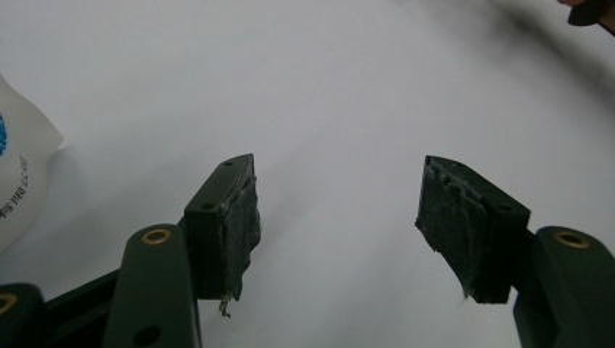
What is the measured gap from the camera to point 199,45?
0.179m

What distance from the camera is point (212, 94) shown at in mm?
166

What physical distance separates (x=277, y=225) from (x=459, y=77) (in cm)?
20.4

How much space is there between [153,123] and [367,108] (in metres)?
0.125

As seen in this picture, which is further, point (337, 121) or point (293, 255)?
point (337, 121)

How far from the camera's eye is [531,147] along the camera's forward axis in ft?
0.798

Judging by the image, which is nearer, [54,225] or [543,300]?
[543,300]

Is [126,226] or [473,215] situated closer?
[473,215]

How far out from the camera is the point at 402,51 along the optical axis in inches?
9.63

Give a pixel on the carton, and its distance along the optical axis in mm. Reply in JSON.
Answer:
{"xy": [19, 180], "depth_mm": 107}

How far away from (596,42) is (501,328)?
0.442m

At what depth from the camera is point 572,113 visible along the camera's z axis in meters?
0.292

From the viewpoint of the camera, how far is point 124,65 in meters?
0.157

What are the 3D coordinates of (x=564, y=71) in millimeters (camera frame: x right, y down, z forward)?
(275, -108, 330)

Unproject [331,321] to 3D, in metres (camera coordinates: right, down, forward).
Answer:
(0.011, 0.062, 0.130)

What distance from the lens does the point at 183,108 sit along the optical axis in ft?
0.515

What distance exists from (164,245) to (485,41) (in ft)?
1.123

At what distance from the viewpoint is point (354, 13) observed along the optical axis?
0.247 metres
